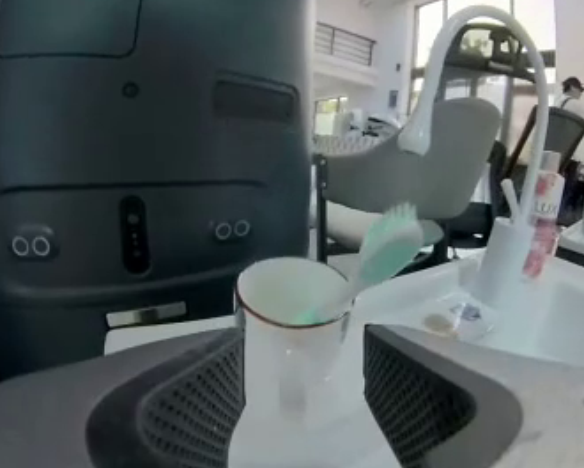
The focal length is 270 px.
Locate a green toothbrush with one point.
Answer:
[390,245]

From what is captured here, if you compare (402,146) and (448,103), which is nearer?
(402,146)

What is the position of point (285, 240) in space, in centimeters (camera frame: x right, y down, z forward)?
(-1.0, 1.0, 41.2)

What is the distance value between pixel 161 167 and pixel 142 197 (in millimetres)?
40

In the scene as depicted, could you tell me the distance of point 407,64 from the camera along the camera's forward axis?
5023 millimetres

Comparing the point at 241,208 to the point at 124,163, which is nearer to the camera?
the point at 124,163

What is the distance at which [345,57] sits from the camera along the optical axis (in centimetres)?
537.0

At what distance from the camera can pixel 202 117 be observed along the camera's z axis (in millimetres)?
277

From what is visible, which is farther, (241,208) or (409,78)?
(409,78)

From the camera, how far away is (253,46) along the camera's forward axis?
0.905 ft

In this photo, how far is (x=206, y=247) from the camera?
1.091 feet

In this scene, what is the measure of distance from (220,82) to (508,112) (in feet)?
18.961

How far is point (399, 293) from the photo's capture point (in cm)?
31.4

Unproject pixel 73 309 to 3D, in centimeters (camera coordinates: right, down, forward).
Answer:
(-25.9, 9.7, 27.3)

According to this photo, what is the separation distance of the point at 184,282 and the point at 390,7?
7.464m

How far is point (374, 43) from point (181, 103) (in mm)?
7162

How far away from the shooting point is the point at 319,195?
2.142ft

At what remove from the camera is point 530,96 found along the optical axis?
3320 millimetres
